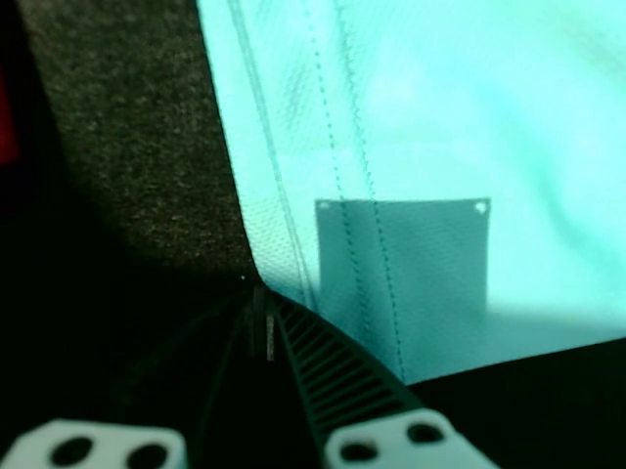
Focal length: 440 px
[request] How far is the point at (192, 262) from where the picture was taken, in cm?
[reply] About 12.9 cm from the camera.
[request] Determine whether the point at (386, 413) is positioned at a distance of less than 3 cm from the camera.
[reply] No
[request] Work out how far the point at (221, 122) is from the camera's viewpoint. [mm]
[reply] Depth: 118 mm.
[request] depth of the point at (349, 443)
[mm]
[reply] Approximately 73 mm.
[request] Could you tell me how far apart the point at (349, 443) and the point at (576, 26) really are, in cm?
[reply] About 11.7 cm apart.
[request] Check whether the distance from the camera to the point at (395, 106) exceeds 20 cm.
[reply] No
